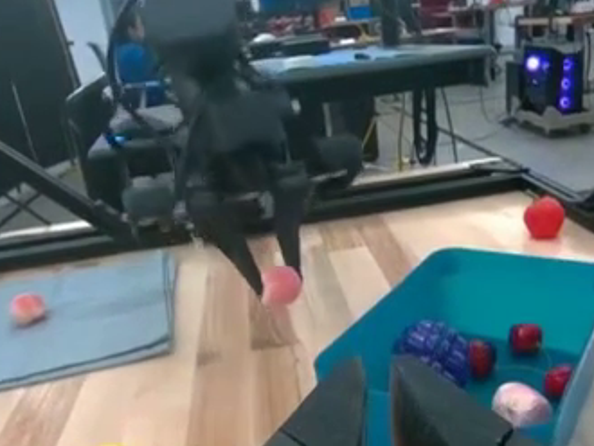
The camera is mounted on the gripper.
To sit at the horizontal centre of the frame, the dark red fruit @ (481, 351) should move left.
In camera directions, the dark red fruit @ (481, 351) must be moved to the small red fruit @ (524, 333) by 1.4 inches to the right, 0.4 inches up and 0.7 inches forward.
